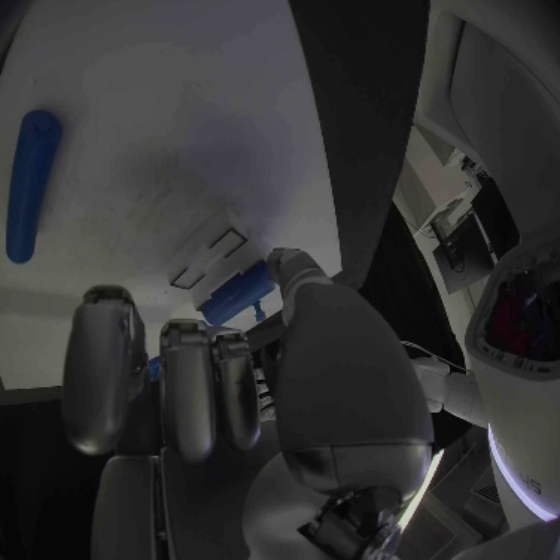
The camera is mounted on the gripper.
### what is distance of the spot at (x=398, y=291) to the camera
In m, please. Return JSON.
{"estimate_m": 1.234}

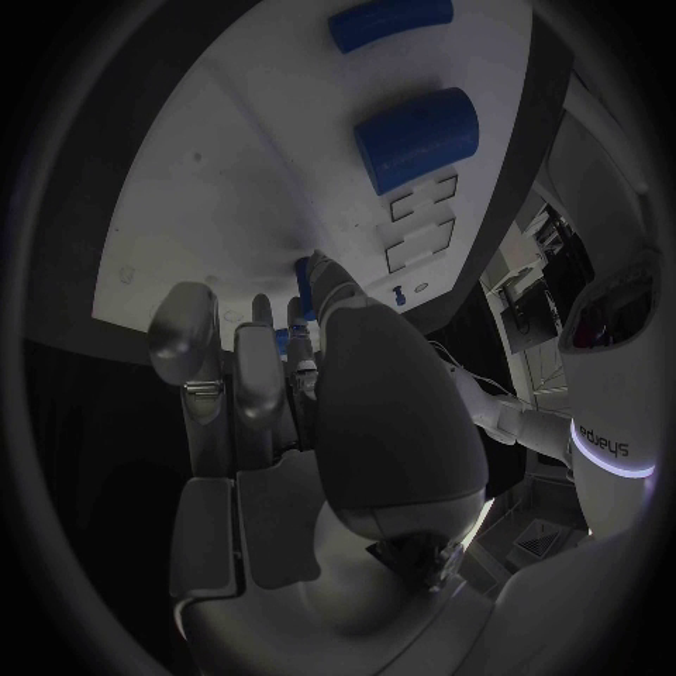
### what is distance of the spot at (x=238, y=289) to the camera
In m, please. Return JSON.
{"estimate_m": 0.146}

